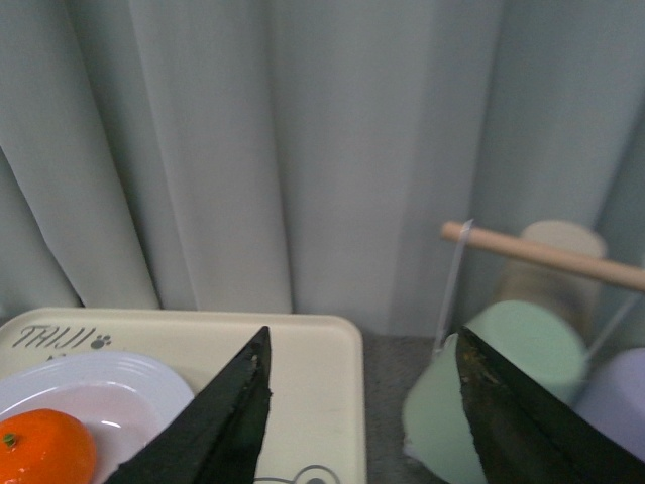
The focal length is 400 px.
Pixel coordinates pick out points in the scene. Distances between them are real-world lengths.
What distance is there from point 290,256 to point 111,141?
189mm

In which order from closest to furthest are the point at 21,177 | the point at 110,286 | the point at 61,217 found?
the point at 21,177 → the point at 61,217 → the point at 110,286

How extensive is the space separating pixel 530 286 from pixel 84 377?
0.383 metres

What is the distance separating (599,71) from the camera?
11.16 inches

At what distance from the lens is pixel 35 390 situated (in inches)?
14.20

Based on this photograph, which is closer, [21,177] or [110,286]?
[21,177]

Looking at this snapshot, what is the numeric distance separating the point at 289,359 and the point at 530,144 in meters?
0.290

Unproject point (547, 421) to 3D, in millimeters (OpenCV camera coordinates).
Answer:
(39, 31, 68)

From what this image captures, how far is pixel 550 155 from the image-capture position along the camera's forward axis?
1.075ft

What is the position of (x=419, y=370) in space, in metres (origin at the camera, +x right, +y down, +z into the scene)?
(0.092, 0.122, 0.379)

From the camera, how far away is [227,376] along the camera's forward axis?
0.267 ft

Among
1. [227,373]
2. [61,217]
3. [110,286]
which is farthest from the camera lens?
[110,286]

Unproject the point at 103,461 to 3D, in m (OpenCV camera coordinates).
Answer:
(-0.170, 0.171, 0.307)

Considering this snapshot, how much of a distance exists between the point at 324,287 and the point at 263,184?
137mm

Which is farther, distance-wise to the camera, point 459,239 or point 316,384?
point 316,384

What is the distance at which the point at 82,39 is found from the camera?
29.7cm

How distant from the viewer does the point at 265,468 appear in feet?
0.990

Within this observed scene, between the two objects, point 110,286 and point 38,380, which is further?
point 110,286

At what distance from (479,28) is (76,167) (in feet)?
1.066

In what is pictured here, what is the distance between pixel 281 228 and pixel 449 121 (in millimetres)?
167

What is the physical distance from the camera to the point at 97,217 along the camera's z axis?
36.1 centimetres

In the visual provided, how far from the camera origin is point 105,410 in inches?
13.53

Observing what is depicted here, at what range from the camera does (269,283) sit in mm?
402
